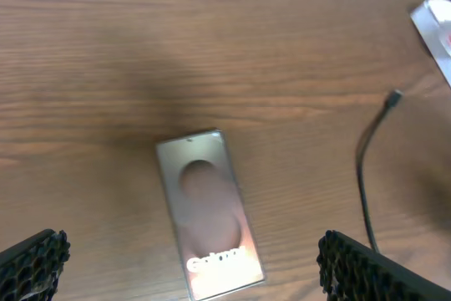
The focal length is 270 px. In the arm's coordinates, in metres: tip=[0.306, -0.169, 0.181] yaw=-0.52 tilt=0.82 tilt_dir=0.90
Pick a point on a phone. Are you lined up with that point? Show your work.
Phone: pixel (221, 264)
Going straight down, the gripper lands at: (161, 248)
Offset right in the picture ≈ 0.059 m
Offset up in the picture ≈ -0.015 m
Picture right, in the arm's axes = (cos(yaw), sin(yaw)) = (cos(-0.52), sin(-0.52)) = (0.868, -0.497)
Picture up, in the arm's axes = (-sin(yaw), cos(yaw)) = (0.497, 0.868)
Move = offset right × picture right + offset up × picture up = 0.059 × (0.868, -0.497) + (-0.015) × (0.497, 0.868) = (0.044, -0.042) m
Goal = tip + move = (0.306, -0.169) + (0.044, -0.042) = (0.350, -0.211) m
Distance to move = √(0.044² + (-0.042)²) = 0.061 m
Lined up (within 0.02 m)? 0.061 ≥ 0.02, so no
